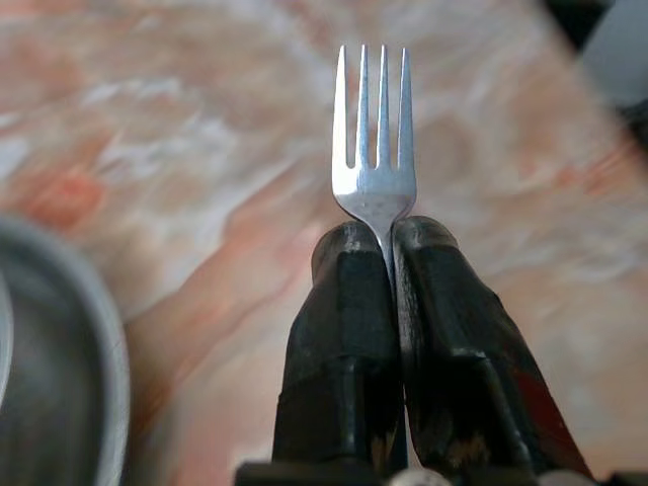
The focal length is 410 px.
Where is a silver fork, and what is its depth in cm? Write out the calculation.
Pixel: (377, 194)
Endpoints: (332, 167), (413, 167)
Span in the image = 413 - 332 = 81 px
Physical span ~ 2.2 cm
Distance = focal length * physical span / span in the image = 410 * 2.2 / 81 = 11.1 cm
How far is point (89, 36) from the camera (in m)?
0.29
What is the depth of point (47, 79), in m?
0.26
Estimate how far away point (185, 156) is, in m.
0.23
